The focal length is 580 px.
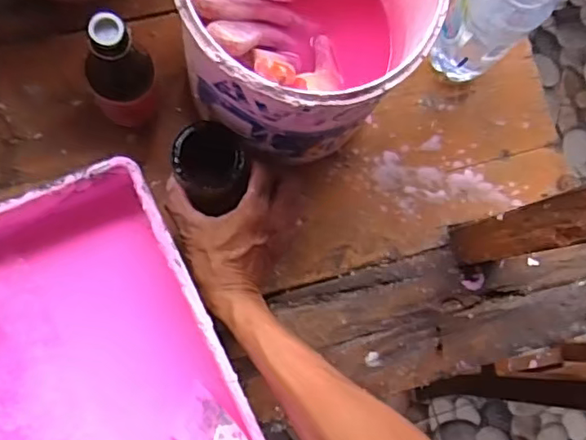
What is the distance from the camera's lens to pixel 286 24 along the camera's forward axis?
1.584ft

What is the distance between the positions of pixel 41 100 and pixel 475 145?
409 mm

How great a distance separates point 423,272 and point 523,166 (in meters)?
0.150

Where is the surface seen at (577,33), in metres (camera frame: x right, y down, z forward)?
(0.709, -0.460, 1.461)

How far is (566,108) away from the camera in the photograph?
1.434m

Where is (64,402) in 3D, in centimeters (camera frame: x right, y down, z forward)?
(-18.1, 14.6, 45.8)

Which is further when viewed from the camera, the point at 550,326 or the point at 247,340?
the point at 550,326

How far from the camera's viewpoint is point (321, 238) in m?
0.547

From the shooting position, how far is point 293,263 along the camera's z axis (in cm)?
53.9

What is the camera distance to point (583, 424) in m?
1.325

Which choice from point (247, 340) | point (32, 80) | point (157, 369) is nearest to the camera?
point (247, 340)

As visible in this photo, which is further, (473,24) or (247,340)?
(473,24)

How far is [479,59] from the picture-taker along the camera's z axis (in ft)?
1.725

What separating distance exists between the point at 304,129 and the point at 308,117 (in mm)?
20

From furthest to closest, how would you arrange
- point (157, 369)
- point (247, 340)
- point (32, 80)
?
point (32, 80)
point (157, 369)
point (247, 340)

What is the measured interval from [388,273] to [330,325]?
76 millimetres

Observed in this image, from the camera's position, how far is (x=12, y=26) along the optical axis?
0.531 meters

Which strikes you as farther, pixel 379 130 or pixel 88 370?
pixel 379 130

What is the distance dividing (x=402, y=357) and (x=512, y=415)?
35.79 inches

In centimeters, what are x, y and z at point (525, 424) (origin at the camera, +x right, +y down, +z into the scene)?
(53.1, 46.9, 128.8)

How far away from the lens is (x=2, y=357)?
45.8 cm

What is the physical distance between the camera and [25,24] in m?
0.533

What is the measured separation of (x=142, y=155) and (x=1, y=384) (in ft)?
0.734
